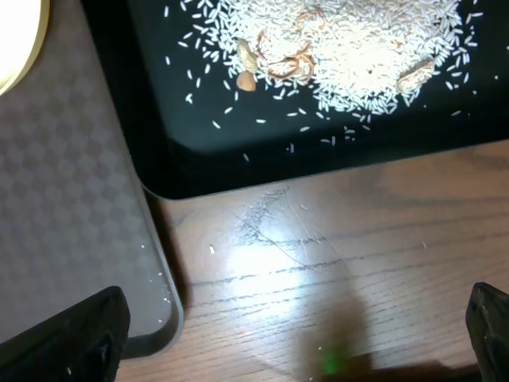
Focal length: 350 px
the black tray at [191, 163] depth along approach from the fingertips:
0.17 m
TCP lateral offset to the black tray at [191, 163]:
0.08 m to the left
